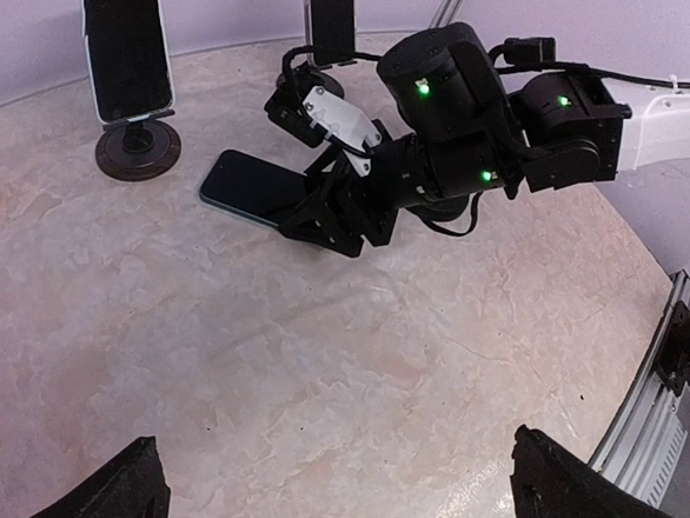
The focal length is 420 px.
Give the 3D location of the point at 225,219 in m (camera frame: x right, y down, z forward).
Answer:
(-0.112, -0.037, 0.380)

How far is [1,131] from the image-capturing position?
34.9cm

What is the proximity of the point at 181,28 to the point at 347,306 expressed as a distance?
0.452 metres

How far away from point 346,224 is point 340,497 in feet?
0.705

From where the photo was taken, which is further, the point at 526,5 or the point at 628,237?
the point at 526,5

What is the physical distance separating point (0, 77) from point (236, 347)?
0.456 meters

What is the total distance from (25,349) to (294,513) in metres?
0.243

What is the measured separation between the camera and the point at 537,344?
412 mm

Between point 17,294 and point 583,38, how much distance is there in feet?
3.002

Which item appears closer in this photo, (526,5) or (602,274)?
(602,274)

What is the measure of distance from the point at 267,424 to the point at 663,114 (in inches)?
14.37

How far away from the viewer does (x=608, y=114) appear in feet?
0.739

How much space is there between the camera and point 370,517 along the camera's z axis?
272mm

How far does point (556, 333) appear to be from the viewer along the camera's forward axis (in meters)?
0.429

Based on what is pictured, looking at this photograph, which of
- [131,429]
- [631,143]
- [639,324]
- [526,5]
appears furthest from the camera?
[526,5]

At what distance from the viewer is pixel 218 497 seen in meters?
0.250

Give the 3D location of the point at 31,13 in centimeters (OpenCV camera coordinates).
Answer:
(-36.6, -28.8, 32.7)

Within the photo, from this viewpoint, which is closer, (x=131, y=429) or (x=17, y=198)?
(x=131, y=429)

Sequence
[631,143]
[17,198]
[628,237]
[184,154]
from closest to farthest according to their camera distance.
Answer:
[631,143]
[17,198]
[184,154]
[628,237]

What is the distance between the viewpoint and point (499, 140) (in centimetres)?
26.2

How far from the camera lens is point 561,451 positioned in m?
0.078

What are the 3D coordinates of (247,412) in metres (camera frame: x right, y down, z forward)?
(-0.072, 0.115, 0.292)

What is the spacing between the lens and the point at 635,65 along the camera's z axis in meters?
0.562
